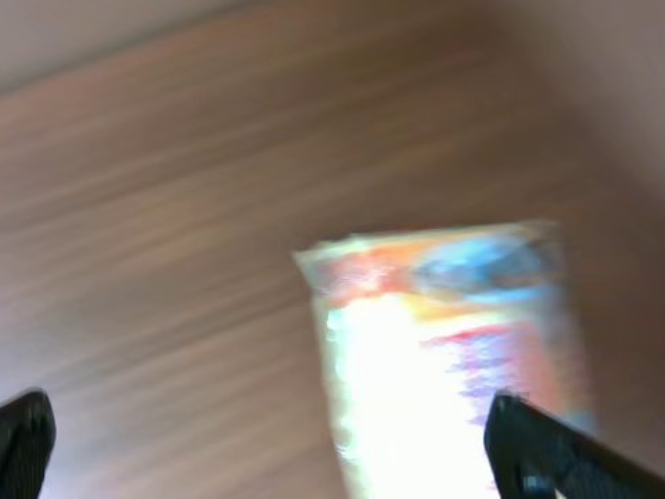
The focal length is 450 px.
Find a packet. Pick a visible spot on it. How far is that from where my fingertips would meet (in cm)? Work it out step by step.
Where the fingertips would meet: at (269, 413), depth ≈ 9.5 cm
Packet: at (445, 320), depth ≈ 28.8 cm
Ahead = object depth - fingertip depth = 28.8 - 9.5 = 19.3 cm
Right of the fingertips ≈ 11.3 cm
Down from the fingertips ≈ 1.2 cm
Distance = √(ahead² + right² + down²) = √(19.3² + 11.3² + 1.2²) = 22.4 cm
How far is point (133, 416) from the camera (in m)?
0.277
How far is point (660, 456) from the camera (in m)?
0.259
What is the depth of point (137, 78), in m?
0.358
